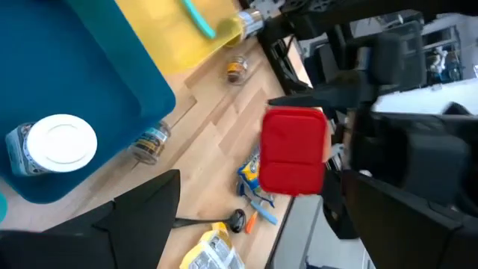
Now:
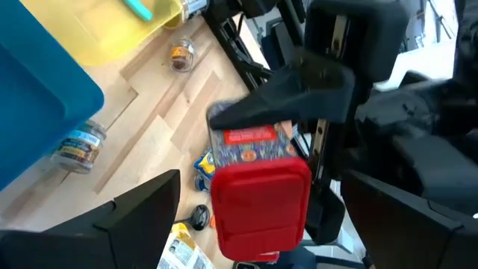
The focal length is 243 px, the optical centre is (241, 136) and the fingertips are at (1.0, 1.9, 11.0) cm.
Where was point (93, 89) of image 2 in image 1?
[168, 94]
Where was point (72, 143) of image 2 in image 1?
[146, 137]
